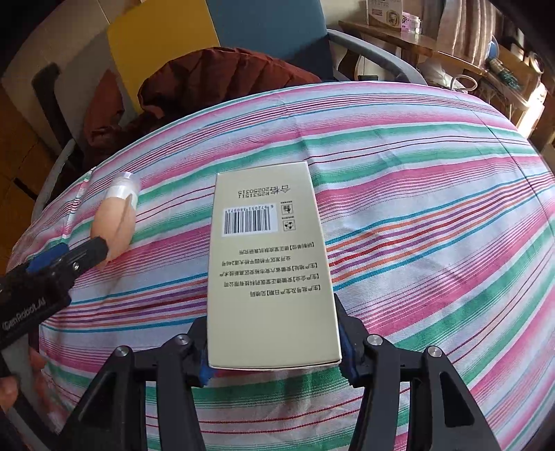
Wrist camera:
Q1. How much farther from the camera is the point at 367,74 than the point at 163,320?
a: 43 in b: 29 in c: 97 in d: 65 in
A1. b

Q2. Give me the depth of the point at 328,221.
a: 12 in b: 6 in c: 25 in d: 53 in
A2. b

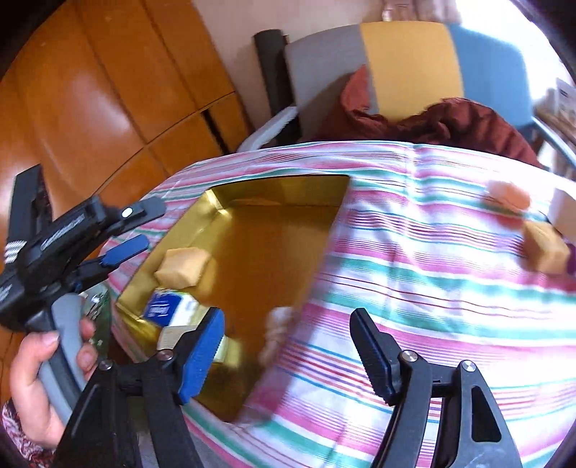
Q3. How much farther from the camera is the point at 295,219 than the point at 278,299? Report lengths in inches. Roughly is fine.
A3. 3 in

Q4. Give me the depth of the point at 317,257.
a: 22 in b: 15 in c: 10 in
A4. c

